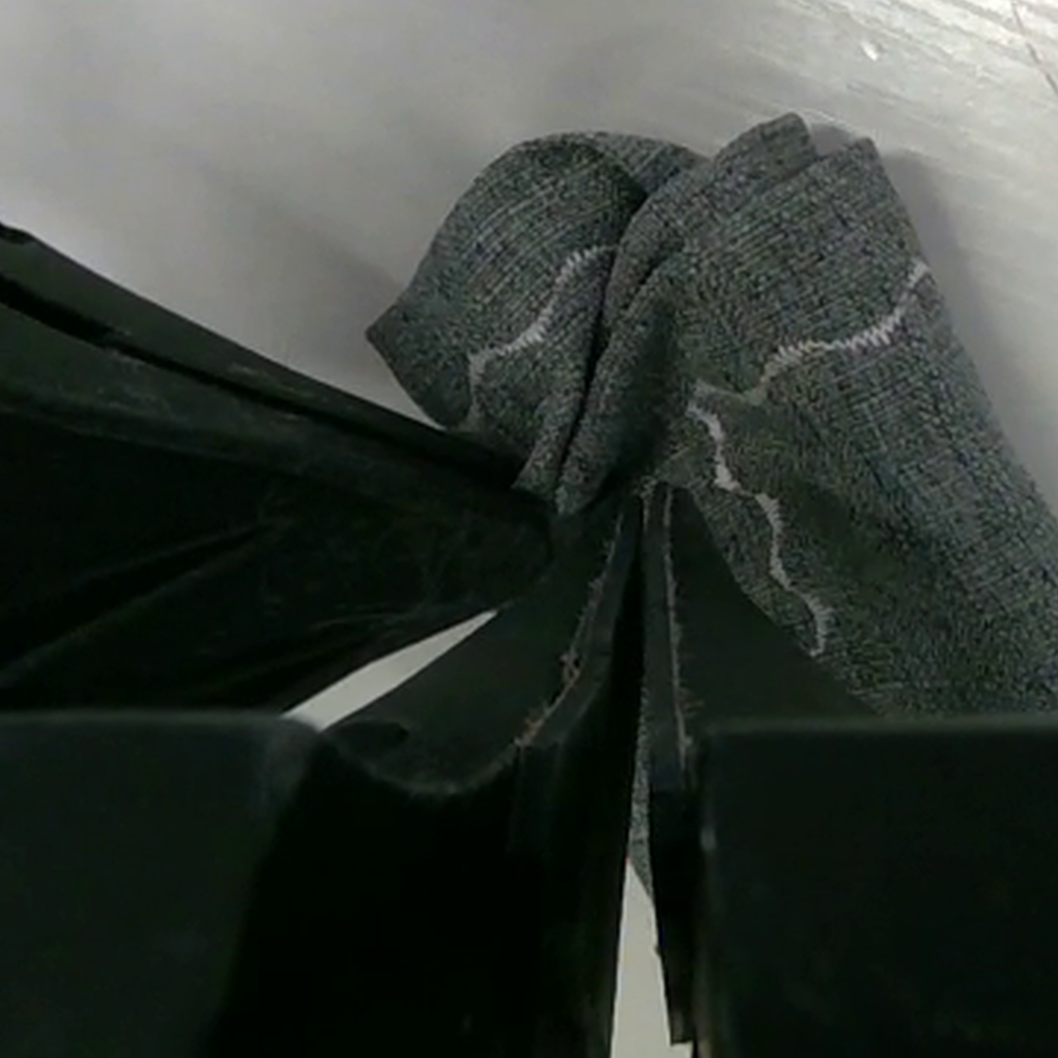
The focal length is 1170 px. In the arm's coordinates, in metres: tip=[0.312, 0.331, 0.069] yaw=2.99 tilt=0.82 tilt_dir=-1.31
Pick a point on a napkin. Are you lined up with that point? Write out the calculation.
Napkin: at (830, 389)
Where the gripper would land if lowered straight down: (754, 455)
Gap right in the picture ≈ 0.021 m
Gap up in the picture ≈ 0.016 m
Picture right, in the arm's axes = (cos(yaw), sin(yaw)) = (cos(2.99), sin(2.99)) = (-0.989, 0.151)
Picture up, in the arm's axes = (-sin(yaw), cos(yaw)) = (-0.151, -0.989)
Move = gap right × picture right + gap up × picture up = 0.021 × (-0.989, 0.151) + 0.016 × (-0.151, -0.989) = (-0.023, -0.013) m
Goal = tip + move = (0.312, 0.331) + (-0.023, -0.013) = (0.289, 0.318) m
Distance to move = √((-0.023)² + (-0.013)²) = 0.026 m
Lined up (within 0.02 m)? 0.026 ≥ 0.02, so no
